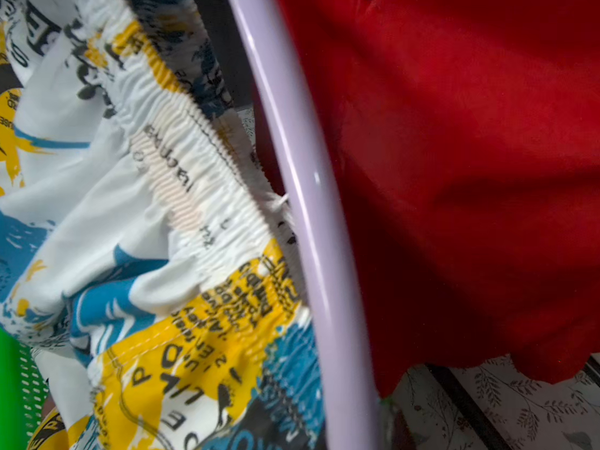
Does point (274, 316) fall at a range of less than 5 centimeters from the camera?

No

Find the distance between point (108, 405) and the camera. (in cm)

13.0 centimeters

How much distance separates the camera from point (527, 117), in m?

0.159 meters

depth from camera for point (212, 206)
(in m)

0.115 meters

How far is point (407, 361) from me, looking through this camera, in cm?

34.4 centimeters

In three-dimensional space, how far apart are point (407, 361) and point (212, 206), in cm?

29.5 centimeters

